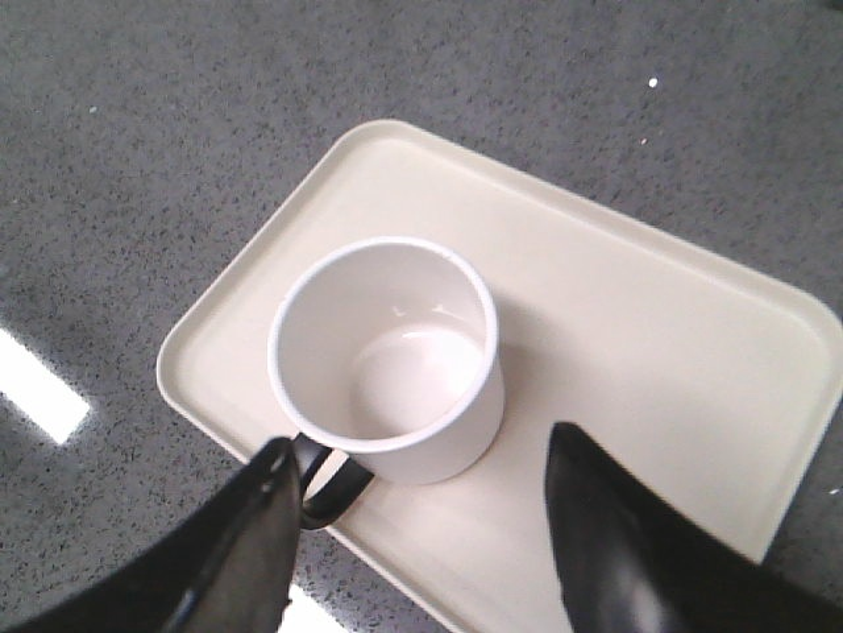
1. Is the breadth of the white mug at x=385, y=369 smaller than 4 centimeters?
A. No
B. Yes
A. No
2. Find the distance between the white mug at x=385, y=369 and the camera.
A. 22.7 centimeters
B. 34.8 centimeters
B. 34.8 centimeters
